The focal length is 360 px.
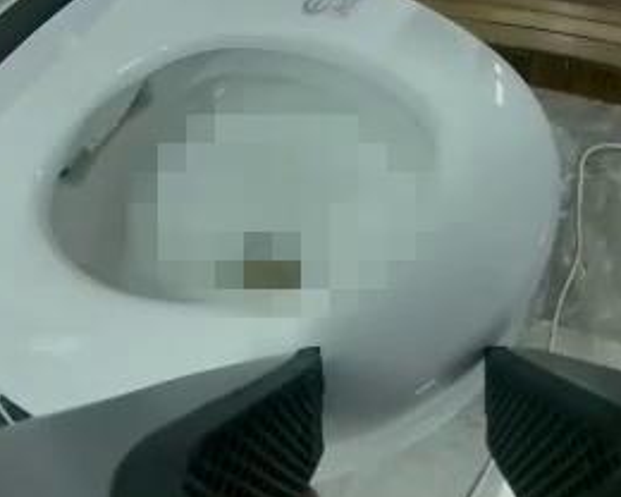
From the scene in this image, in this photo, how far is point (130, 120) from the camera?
0.349m

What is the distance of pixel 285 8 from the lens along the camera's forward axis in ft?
0.778

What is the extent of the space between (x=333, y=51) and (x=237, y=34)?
0.133 meters

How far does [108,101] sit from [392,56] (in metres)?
0.273

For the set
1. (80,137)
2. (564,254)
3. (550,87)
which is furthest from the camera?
(550,87)

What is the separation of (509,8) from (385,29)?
796mm

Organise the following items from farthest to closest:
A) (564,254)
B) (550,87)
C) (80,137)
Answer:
(550,87) > (564,254) > (80,137)

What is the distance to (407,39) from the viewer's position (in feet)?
0.480

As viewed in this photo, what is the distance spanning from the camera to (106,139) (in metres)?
0.338

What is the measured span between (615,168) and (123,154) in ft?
2.514

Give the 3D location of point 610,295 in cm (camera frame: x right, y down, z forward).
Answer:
(44.2, 9.0, 43.0)

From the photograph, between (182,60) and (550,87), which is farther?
(550,87)

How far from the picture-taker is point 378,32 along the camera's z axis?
6.03 inches

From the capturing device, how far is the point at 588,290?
447 millimetres

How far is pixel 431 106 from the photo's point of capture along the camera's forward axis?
0.454 feet

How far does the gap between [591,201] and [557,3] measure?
540 millimetres

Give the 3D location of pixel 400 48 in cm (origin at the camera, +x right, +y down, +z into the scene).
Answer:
(3.9, -9.2, 14.7)

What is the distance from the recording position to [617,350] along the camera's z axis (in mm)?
399

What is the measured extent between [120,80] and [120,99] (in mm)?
22

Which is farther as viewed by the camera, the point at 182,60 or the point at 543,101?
the point at 543,101

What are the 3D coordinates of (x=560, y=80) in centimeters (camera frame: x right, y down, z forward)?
(52.1, -35.0, 58.6)

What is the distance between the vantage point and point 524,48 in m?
0.581
